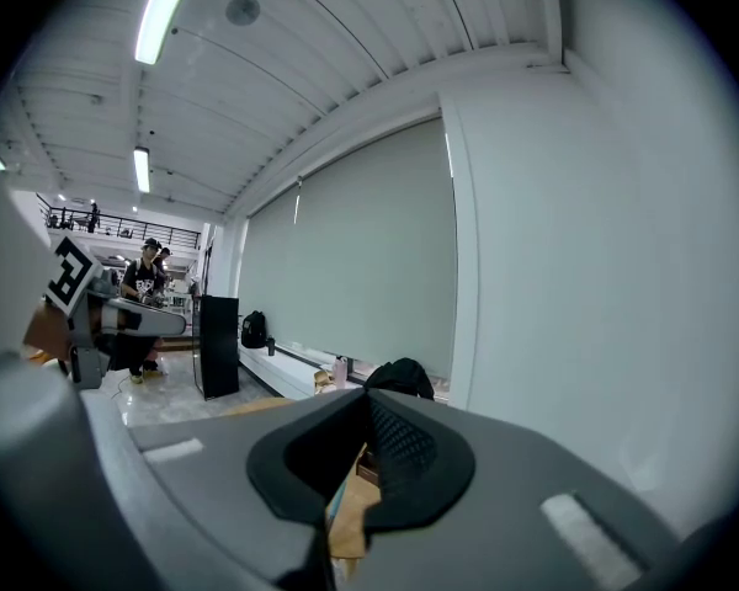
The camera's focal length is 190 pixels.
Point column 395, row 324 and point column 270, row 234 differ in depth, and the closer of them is point column 395, row 324.
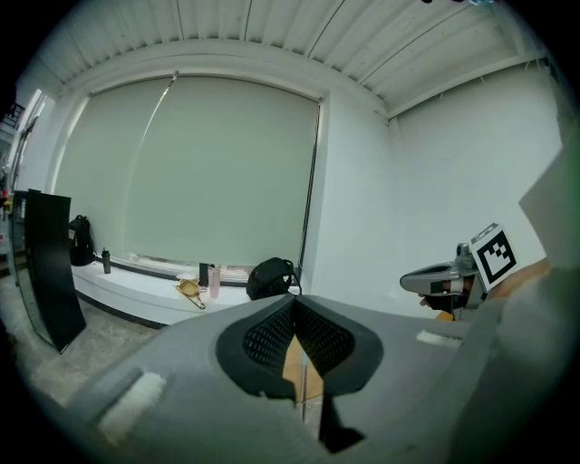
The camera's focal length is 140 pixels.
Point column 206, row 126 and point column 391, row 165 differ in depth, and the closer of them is point column 206, row 126.
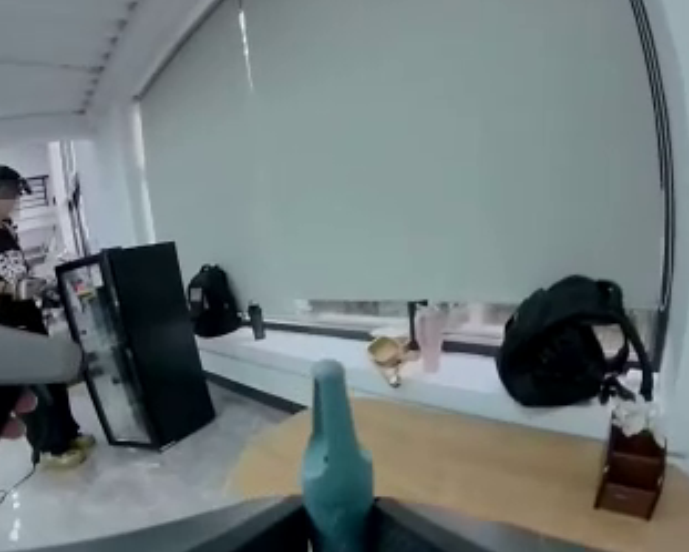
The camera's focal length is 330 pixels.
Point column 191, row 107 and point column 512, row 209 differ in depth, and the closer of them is point column 512, row 209.
